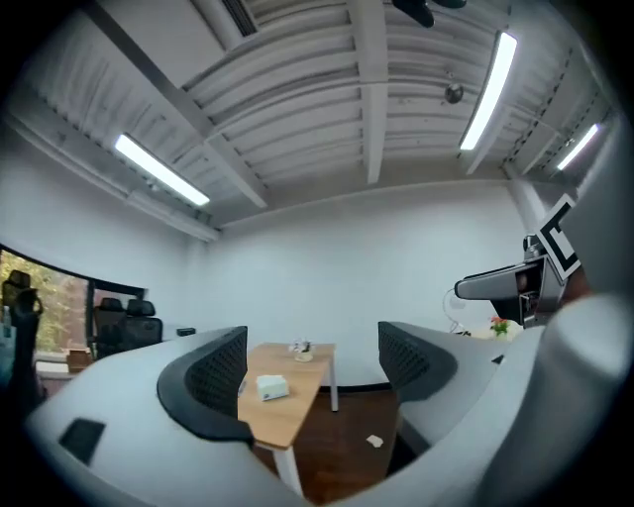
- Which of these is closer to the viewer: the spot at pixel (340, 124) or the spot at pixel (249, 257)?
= spot at pixel (340, 124)
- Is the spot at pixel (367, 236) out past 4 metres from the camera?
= no
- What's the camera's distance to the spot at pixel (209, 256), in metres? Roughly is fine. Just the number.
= 2.5
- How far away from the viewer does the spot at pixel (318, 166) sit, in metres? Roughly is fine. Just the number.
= 2.0
